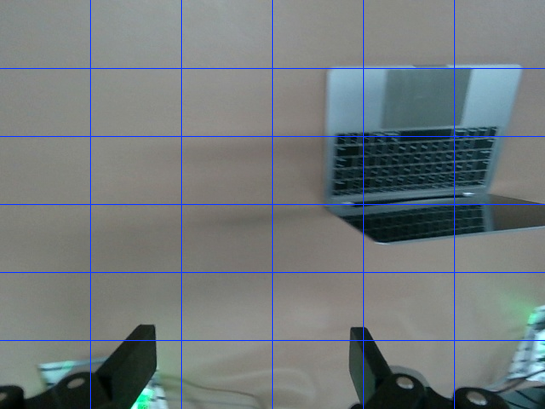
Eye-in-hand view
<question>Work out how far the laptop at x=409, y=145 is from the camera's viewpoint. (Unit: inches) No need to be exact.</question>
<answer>20 in</answer>
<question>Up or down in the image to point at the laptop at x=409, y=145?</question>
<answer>up</answer>
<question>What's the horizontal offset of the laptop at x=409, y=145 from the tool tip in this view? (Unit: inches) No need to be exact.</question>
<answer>9 in to the right</answer>
